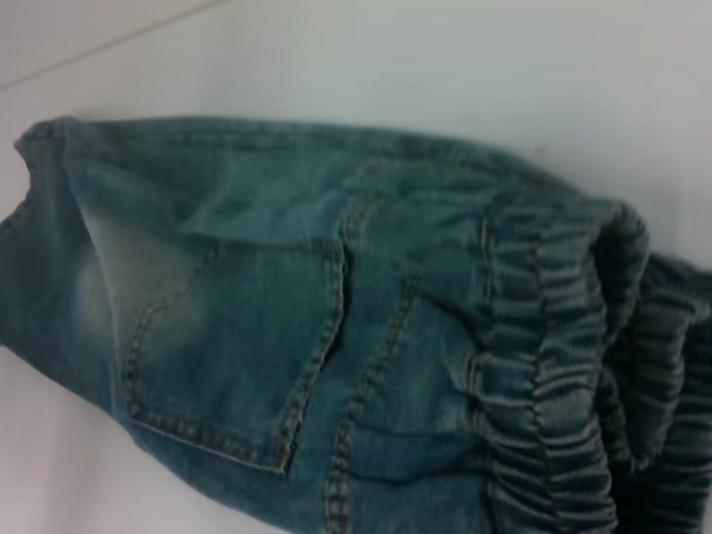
Question: Find the distance between the puckered waistband located at 545,367 and the camera. Use mm. Tell me briefly.
Answer: Approximately 211 mm.

Question: Tell me the distance from the camera to the spot at 91,492. Use mm. Tell me briefly.
Answer: 416 mm, roughly.

Question: So how far is the spot at 150,197 from the puckered waistband located at 545,367, in mm? Tell me briefly.
Answer: The distance is about 298 mm.

Question: does the spot at 150,197 sit closer to the lens than the spot at 614,224 does
Return a boolean.
Answer: False

